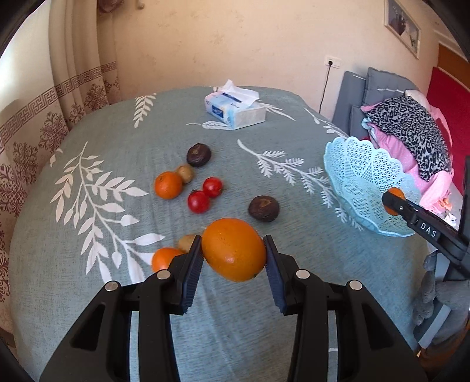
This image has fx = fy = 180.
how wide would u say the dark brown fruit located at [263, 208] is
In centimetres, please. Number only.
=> 3.7
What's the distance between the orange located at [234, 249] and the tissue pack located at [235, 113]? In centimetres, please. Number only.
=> 31.0
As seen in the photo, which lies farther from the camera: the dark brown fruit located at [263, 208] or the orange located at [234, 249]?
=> dark brown fruit
